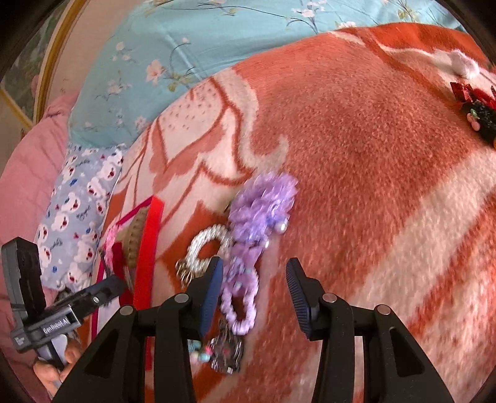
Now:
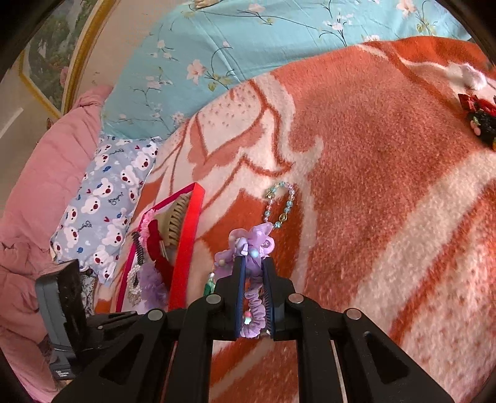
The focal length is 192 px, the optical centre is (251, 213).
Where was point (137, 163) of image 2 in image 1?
[103, 173]
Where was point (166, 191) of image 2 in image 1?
[130, 203]
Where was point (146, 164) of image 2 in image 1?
[112, 174]
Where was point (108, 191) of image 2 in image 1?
[75, 205]
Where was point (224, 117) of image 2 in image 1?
[184, 119]
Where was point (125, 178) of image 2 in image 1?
[91, 191]
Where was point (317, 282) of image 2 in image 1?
[280, 319]
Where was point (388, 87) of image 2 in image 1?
[366, 76]
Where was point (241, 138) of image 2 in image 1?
[200, 142]
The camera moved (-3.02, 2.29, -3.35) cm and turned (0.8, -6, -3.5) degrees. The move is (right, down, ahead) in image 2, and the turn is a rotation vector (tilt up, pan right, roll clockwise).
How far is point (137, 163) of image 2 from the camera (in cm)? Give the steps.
Match in image 1: (103, 173)
Lens distortion: too large to triangulate
Estimated depth ~ 57.4 cm
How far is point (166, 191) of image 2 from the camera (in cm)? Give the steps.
Match in image 1: (130, 203)
Lens distortion: too large to triangulate
Estimated depth ~ 48.5 cm
